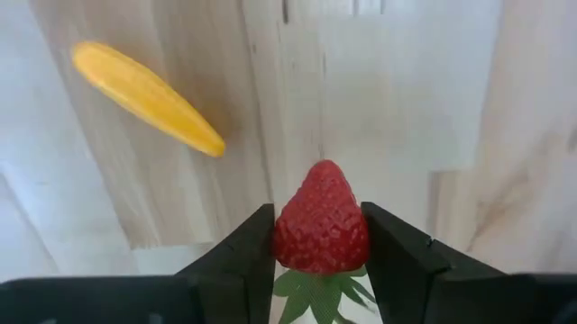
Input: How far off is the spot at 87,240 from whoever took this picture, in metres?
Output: 0.149 metres.
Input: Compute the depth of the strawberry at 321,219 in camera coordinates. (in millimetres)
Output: 83 millimetres.
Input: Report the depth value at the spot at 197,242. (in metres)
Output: 0.151 metres.
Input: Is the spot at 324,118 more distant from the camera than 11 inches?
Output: No.
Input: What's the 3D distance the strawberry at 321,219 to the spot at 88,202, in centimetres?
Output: 12.0 centimetres.
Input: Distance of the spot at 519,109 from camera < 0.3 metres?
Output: Yes.
